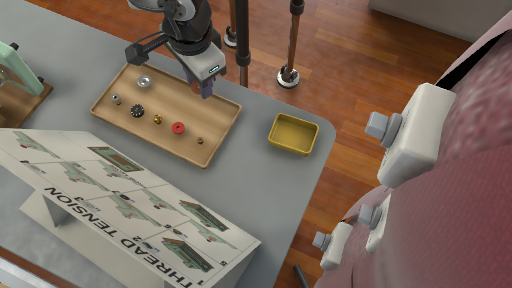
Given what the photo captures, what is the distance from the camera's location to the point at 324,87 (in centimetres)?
182.2

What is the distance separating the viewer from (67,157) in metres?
0.702

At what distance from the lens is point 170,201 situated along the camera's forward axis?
74.9 cm

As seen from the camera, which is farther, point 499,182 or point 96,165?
point 96,165

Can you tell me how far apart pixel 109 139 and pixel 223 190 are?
0.854ft

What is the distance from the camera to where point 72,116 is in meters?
0.906

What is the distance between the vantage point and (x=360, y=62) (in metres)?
1.879

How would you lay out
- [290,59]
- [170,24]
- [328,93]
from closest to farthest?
[170,24]
[290,59]
[328,93]

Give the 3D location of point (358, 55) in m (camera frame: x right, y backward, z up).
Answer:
(0.449, -1.896, 0.388)

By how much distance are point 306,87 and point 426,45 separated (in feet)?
1.933

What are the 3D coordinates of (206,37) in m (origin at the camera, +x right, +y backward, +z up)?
(-0.070, -0.615, 0.151)

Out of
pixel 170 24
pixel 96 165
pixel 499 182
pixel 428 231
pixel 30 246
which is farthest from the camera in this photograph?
pixel 30 246

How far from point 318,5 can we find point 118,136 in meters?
1.418

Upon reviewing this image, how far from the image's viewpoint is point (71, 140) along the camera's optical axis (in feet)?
2.581

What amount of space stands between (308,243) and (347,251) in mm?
998

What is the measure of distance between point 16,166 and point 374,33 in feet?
5.568

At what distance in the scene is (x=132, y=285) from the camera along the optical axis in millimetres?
756

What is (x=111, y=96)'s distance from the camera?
895 mm

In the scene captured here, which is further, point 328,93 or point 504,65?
point 328,93

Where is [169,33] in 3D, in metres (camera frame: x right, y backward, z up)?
(-0.120, -0.600, 0.153)

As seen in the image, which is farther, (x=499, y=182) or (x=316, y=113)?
(x=316, y=113)

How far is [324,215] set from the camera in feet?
5.182

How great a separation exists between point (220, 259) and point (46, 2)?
1858 mm
